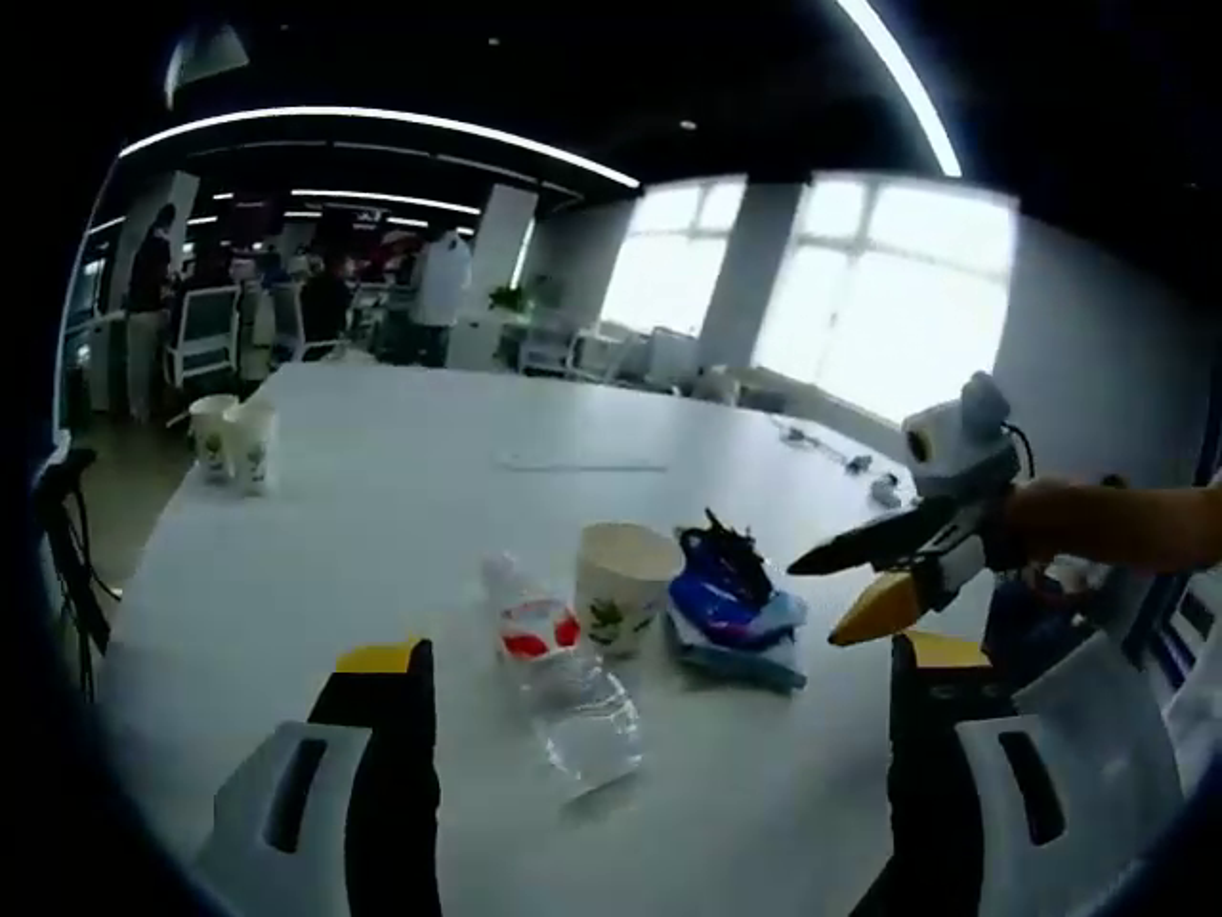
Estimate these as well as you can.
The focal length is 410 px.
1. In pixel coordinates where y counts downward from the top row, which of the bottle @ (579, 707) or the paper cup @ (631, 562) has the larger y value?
the bottle
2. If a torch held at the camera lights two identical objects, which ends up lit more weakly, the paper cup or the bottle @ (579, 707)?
the paper cup
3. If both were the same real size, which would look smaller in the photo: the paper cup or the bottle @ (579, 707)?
the paper cup
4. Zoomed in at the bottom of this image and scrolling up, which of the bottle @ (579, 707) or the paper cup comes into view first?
the bottle
